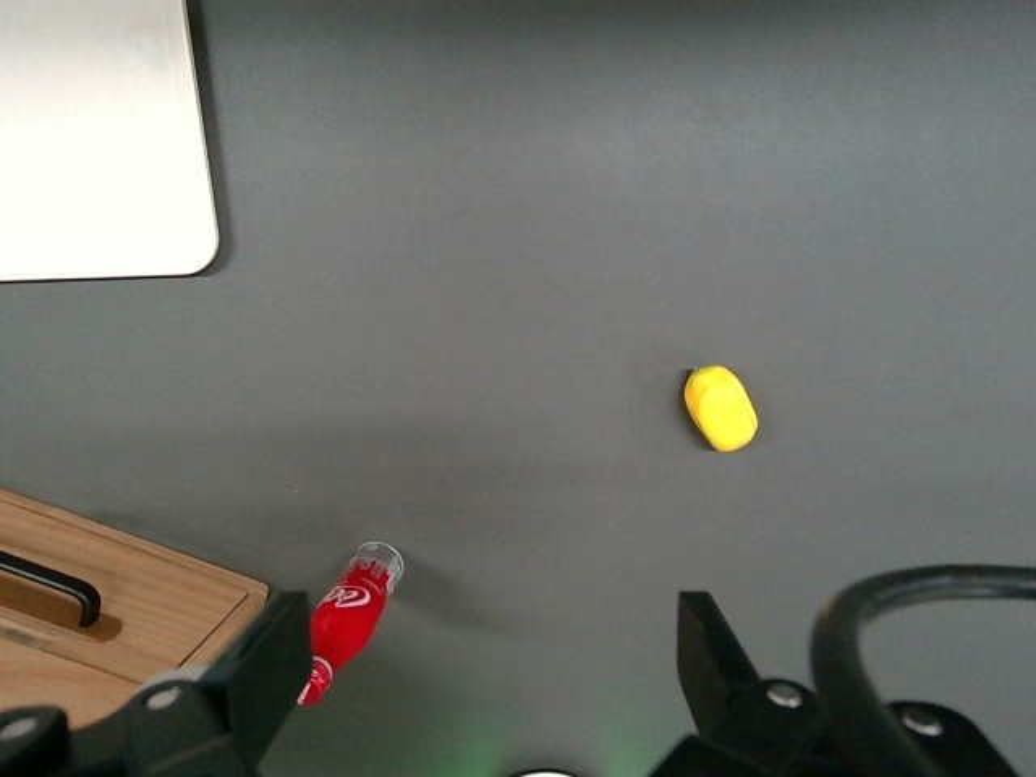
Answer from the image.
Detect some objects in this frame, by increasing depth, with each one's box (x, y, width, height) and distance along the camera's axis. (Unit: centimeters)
1. red soda bottle: [298, 542, 105, 164], 51.1 cm
2. yellow oval object: [685, 366, 73, 86], 53.9 cm
3. silver laptop: [0, 0, 219, 282], 55.9 cm
4. wooden box: [0, 490, 269, 237], 55.9 cm

